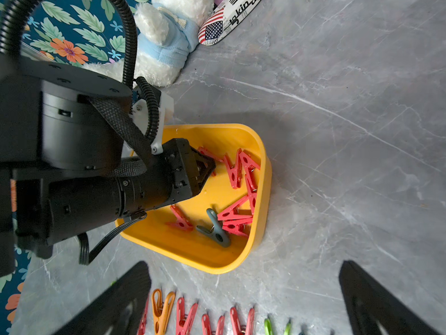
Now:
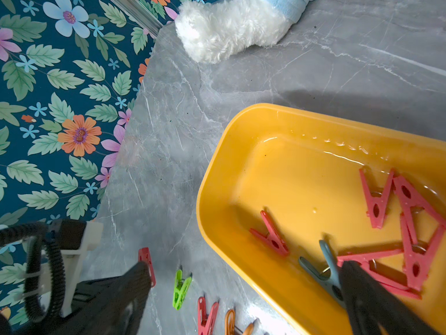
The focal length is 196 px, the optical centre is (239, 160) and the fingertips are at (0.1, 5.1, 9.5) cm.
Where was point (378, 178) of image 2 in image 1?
[231, 157]
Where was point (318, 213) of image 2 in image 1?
[207, 192]
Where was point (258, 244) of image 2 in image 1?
[173, 231]
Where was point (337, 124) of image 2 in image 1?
[208, 128]
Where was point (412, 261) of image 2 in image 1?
[252, 198]
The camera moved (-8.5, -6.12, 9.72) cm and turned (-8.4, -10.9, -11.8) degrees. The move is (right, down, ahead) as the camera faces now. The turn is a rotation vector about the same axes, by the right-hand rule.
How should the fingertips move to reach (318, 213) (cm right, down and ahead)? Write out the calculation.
Match in image 1: (207, 192)
Lens distortion: small
With the camera's turn undone = (207, 192) rotated by (8.4, 10.9, 11.8) degrees = (242, 160)
Disparity in x = 242 - 318 = -76 px
Pixels from centre = 242 - 239 = 3 px
Depth = (focal length · move right - pixels from centre · move ahead) / disparity = (196 · (-8.5) - 3 · 9.72) / (-76) = (-1666 - 29.16) / (-76) = -1695.16 / (-76) = 22.3 cm
Right of the camera ≈ 9.0 cm
Down from the camera ≈ 5.6 cm
From the fingertips = (right, down, depth) - fingertips = (9.0, 5.6, 22.3) - (0.1, 5.1, 9.5) = (8.9, 0.5, 12.8) cm
Between the fingers? no
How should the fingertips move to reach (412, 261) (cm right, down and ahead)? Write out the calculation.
Match in image 1: (252, 198)
Lens distortion: small
With the camera's turn undone = (252, 198) rotated by (8.4, 10.9, 11.8) degrees = (284, 175)
Disparity in x = 284 - 412 = -128 px
Pixels from centre = 284 - 239 = 45 px
Depth = (focal length · move right - pixels from centre · move ahead) / disparity = (196 · (-8.5) - 45 · 9.72) / (-128) = (-1666 - 437.4) / (-128) = -2103.4 / (-128) = 16.4 cm
Right of the camera ≈ 14.5 cm
Down from the camera ≈ 8.0 cm
From the fingertips = (right, down, depth) - fingertips = (14.5, 8.0, 16.4) - (0.1, 5.1, 9.5) = (14.4, 2.9, 6.9) cm
Between the fingers? no
